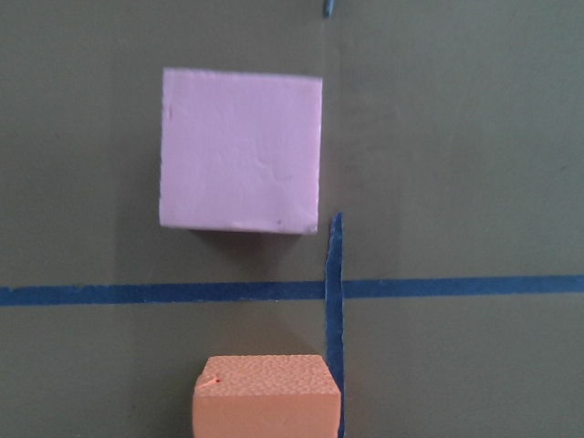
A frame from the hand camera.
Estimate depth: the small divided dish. Not visible.
In three-dimensional space, how far apart are point <444, 90> and the pink cube at <241, 150>? Around 13.4 cm.
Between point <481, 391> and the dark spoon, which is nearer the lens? Can't see any dark spoon.
